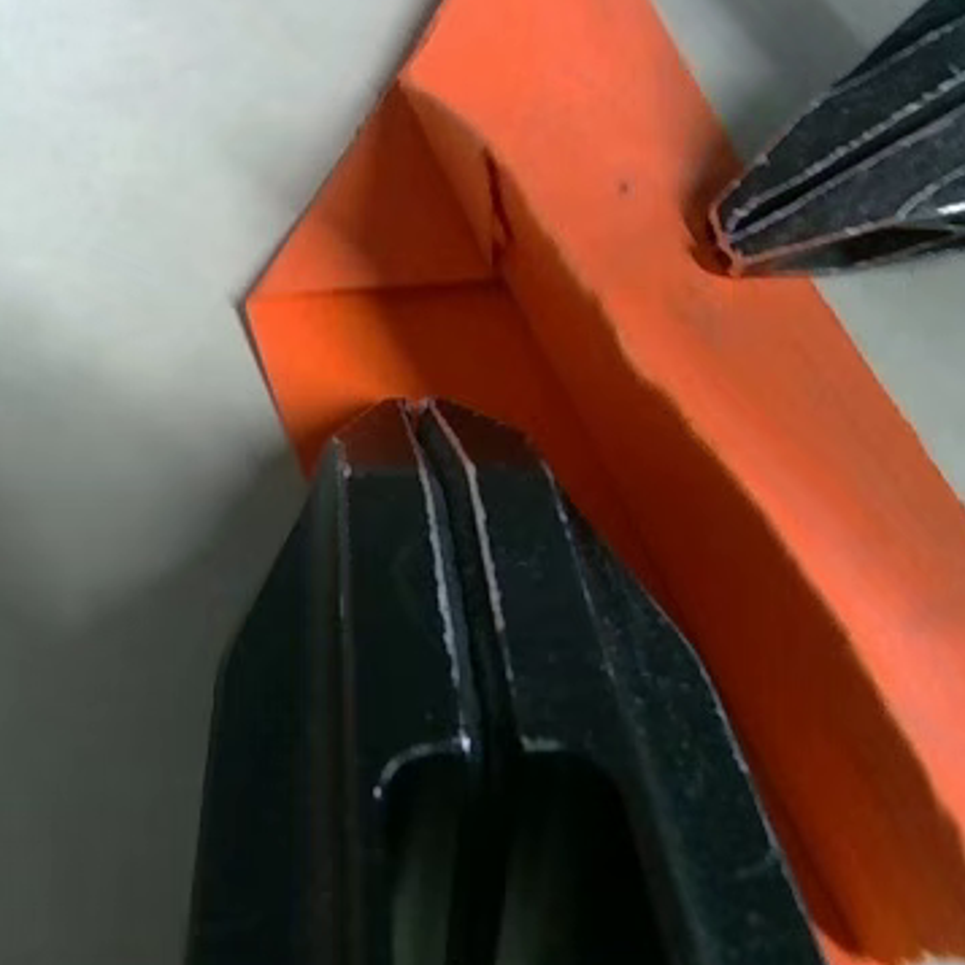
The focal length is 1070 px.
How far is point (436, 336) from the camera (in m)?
0.108
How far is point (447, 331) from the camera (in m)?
0.109
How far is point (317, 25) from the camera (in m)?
0.116
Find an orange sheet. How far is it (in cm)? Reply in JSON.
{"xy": [498, 250], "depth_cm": 11.2}
